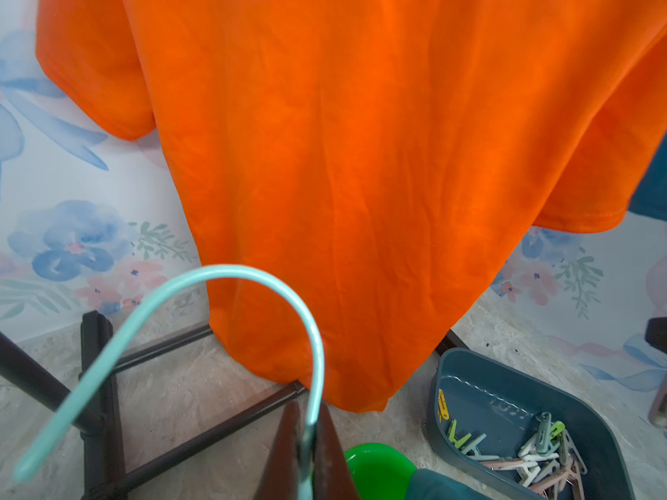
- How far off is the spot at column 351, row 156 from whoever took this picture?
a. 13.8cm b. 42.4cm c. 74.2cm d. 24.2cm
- d
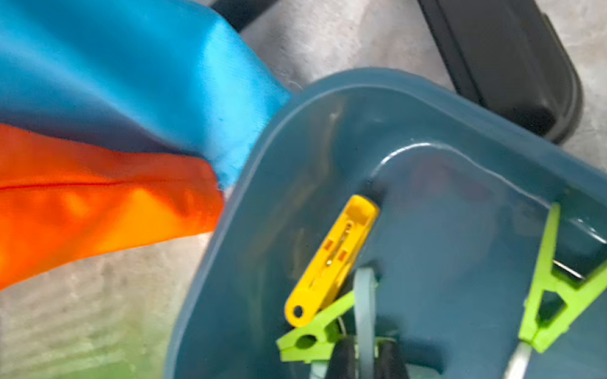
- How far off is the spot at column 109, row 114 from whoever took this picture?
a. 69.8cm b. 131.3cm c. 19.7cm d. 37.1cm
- c
